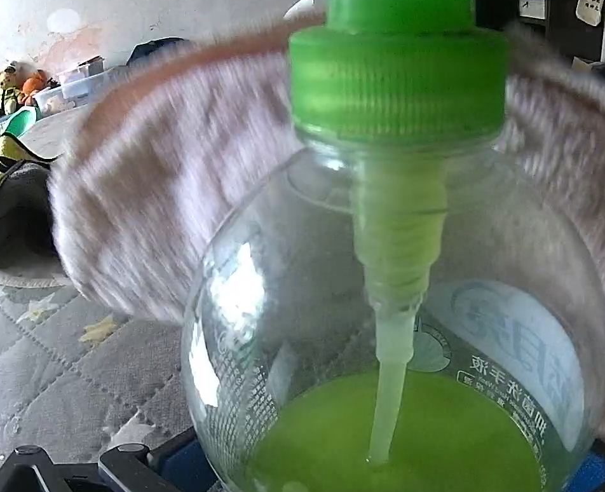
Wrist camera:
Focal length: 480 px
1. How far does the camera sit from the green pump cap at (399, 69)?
roughly 3 inches
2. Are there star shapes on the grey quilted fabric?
Yes, it has star shapes on it.
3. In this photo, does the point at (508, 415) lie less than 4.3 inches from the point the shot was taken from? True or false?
true
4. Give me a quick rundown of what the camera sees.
A round, see-through pump bottle with a green top and some green liquid inside fills the foreground. Behind it is a fuzzy pale pinkish item and a grey quilted fabric with star shapes. Toys and a plastic bin sit near the wall at the upper left.
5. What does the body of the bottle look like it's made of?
It looks like clear plastic.
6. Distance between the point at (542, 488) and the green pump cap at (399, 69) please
roughly 3 inches
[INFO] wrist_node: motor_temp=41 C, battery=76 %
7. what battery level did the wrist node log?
It logged a battery level of 76 %.
